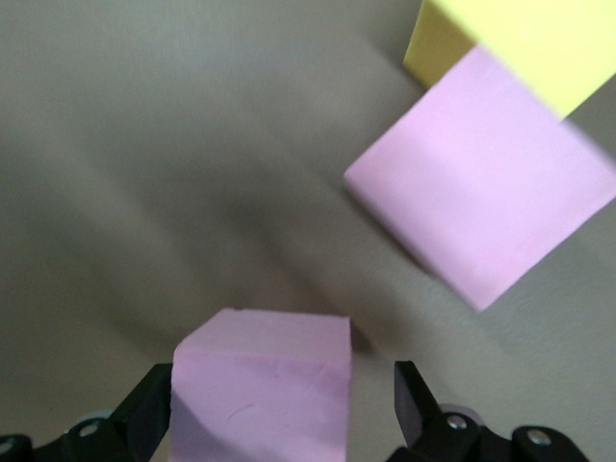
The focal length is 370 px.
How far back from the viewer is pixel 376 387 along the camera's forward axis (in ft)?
0.595

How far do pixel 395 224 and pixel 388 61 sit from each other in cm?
9.4

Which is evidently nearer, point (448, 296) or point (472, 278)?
point (472, 278)

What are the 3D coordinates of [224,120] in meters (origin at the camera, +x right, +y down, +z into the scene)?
(-0.042, -0.055, 0.183)

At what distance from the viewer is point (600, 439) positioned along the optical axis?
0.562ft

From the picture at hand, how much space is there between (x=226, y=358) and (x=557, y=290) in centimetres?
15.0

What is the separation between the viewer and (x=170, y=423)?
126mm

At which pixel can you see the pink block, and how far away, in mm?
[486,177], 116 mm

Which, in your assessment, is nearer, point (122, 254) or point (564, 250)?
point (564, 250)

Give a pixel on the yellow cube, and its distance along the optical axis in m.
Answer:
(525, 43), 0.114 m

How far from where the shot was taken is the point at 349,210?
17.9 centimetres

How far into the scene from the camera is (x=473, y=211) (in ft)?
0.385

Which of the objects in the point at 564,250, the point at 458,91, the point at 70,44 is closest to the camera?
the point at 458,91

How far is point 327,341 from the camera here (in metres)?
0.142

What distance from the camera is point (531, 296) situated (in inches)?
6.76

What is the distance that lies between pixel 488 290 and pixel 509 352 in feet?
0.252

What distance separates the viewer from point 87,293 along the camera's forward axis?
19.5cm

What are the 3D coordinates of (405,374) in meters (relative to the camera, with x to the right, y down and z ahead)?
(0.035, 0.052, 0.134)
